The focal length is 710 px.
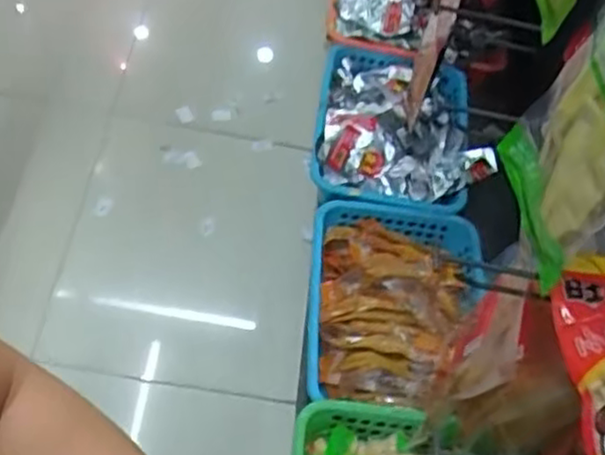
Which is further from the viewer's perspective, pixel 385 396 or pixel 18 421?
pixel 385 396

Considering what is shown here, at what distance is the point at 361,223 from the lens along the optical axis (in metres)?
1.21

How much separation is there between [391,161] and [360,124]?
8.5 centimetres

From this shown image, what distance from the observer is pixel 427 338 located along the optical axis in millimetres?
1074

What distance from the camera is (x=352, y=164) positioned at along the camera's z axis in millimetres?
1239

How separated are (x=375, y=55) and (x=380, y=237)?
398 millimetres

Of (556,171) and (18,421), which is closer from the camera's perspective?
(18,421)

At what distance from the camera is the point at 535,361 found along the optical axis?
72.0 centimetres

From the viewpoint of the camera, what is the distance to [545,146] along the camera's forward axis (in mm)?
638

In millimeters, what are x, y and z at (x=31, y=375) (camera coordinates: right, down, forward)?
(-121, 66, 310)

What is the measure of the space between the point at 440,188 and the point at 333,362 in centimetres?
36.9

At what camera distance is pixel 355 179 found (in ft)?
4.08

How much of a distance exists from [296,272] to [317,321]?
1012 mm

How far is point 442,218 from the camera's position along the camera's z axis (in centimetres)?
122.1

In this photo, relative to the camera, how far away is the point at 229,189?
1652 mm

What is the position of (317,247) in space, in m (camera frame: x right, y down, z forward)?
(0.023, 0.034, 1.187)

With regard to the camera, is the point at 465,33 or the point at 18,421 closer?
the point at 18,421

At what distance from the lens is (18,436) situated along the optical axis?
0.28 meters

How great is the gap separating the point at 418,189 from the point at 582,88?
2.220ft

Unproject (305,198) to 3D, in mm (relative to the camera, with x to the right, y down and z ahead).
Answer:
(6, -70, 1696)

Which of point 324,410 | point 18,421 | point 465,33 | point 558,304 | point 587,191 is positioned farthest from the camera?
point 465,33

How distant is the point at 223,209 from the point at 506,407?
1.09m

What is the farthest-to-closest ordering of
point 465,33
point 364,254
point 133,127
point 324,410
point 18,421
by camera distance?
point 133,127 → point 465,33 → point 364,254 → point 324,410 → point 18,421
